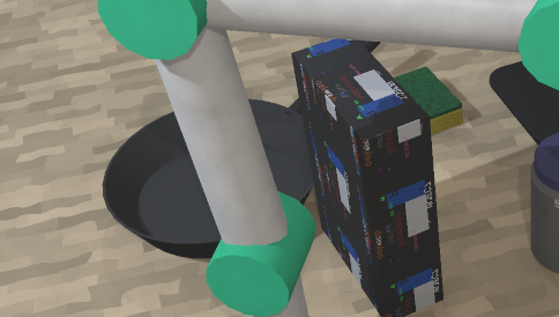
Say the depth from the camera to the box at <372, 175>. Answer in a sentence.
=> It's about 83.1 cm away.
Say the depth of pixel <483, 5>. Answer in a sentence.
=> It's about 62.7 cm away.
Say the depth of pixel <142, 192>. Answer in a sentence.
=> It's about 114.4 cm away.
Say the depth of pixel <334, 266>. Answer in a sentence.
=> It's about 101.3 cm away.
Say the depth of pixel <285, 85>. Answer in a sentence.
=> It's about 127.1 cm away.
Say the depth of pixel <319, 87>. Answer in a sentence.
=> It's about 87.3 cm away.
